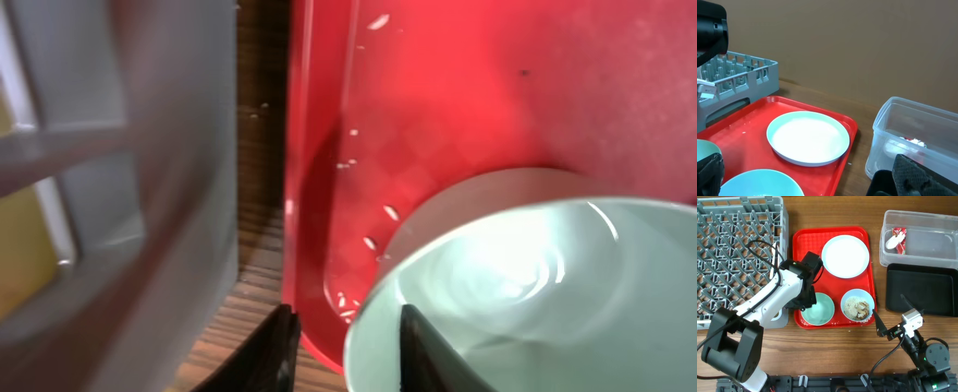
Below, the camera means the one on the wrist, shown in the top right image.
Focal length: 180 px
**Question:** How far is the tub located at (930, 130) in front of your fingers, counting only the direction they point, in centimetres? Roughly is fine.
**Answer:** 26 cm

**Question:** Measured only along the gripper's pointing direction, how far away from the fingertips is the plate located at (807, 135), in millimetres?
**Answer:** 269 mm

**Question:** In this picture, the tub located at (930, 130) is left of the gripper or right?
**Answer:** right

